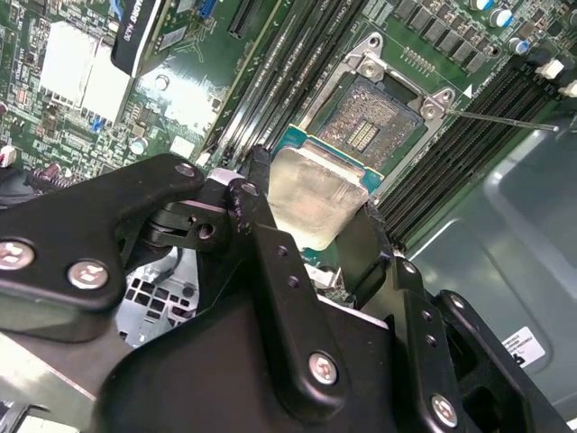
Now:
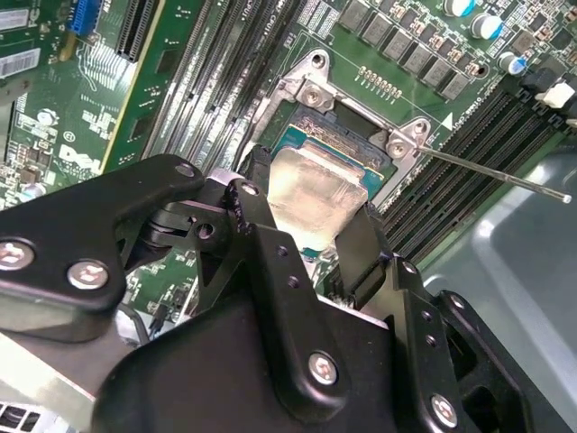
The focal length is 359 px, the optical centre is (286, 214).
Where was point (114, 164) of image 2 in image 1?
[222, 116]
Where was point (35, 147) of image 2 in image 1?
[147, 107]
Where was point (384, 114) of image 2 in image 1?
[420, 84]
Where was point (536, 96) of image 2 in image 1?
[536, 70]
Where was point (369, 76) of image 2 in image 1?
[411, 54]
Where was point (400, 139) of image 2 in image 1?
[432, 104]
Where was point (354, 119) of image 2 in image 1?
[398, 88]
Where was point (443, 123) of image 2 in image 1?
[464, 92]
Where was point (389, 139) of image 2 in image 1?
[424, 104]
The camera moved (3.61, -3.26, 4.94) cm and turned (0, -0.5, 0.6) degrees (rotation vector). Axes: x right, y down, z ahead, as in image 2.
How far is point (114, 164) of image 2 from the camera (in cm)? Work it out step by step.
Match in image 1: (222, 116)
Lens distortion: small
With the camera's turn undone = (222, 116) rotated by (0, 0.5, -0.6) degrees = (224, 117)
Parallax in x = 224 - 114 = 110 px
Pixels from centre = 224 - 286 = -62 px
Depth = (focal length × move right - pixels from centre × move ahead) / parallax = (359 × 3.61 - (-62) × 4.94) / 110 = (1295.99 - (-306.28)) / 110 = 1602.27 / 110 = 14.6 cm
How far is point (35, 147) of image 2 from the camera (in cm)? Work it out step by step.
Match in image 1: (147, 107)
Lens distortion: small
With the camera's turn undone = (147, 107) rotated by (0, 0.5, -0.6) degrees = (149, 109)
Parallax in x = 149 - 35 = 114 px
Pixels from centre = 149 - 286 = -137 px
Depth = (focal length × move right - pixels from centre × move ahead) / parallax = (359 × 3.61 - (-137) × 4.94) / 114 = (1295.99 - (-676.78)) / 114 = 1972.77 / 114 = 17.3 cm
